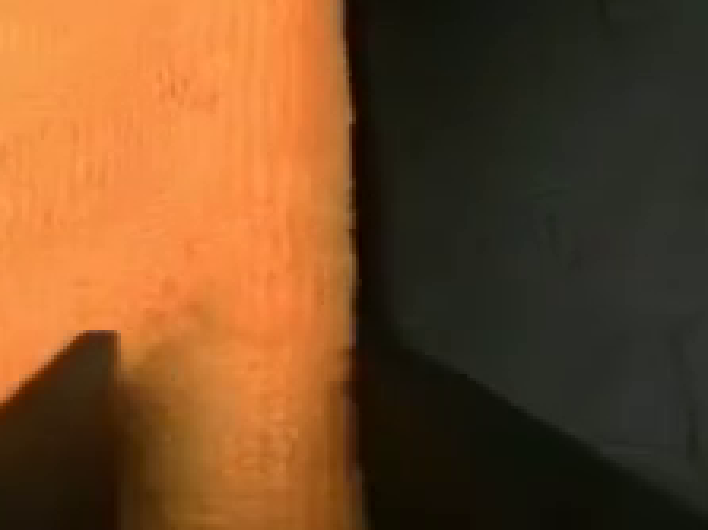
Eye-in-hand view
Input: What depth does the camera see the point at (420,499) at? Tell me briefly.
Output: Close to 8.5cm.
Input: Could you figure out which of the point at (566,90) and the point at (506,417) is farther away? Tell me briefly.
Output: The point at (566,90) sits farther back.
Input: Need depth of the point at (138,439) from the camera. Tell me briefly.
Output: Its depth is about 10.1cm.
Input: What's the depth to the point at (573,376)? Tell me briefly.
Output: 10.0cm.
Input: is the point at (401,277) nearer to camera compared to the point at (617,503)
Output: no
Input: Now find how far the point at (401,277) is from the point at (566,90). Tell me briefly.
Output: It comes to 2.5cm.
